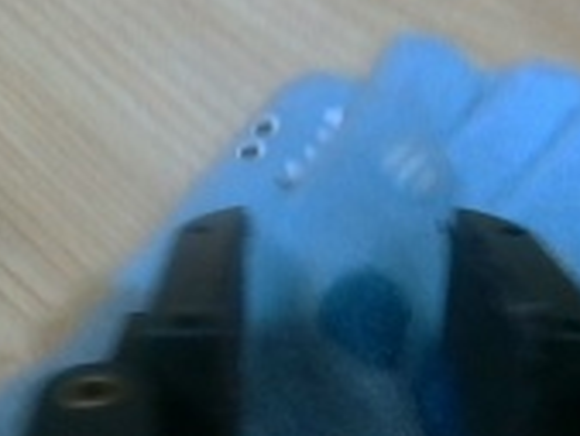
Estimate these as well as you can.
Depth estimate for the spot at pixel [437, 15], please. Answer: Somewhere near 16.9 cm.
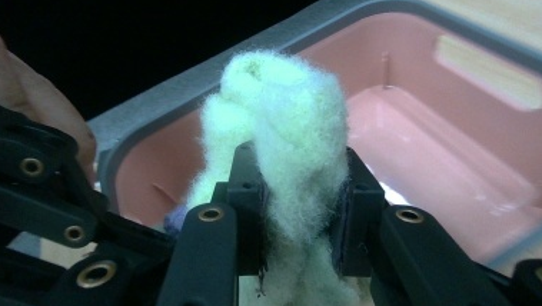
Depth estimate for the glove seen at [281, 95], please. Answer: Somewhere near 7.5 cm.
